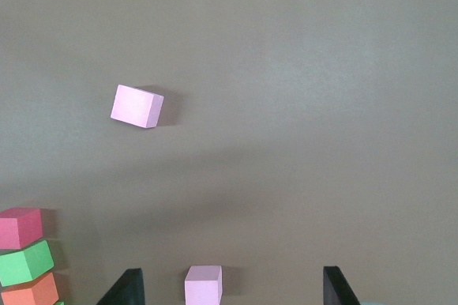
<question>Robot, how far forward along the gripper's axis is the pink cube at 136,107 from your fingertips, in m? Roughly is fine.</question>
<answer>0.37 m ahead.</answer>
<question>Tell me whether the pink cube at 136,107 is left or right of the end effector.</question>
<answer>From what I can see, left.</answer>
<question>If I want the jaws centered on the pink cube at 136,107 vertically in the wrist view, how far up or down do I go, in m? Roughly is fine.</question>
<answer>Moving 0.11 m up aligns it.</answer>
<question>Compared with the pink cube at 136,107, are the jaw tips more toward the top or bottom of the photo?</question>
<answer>The jaw tips are closer to the bottom edge than the pink cube at 136,107.</answer>
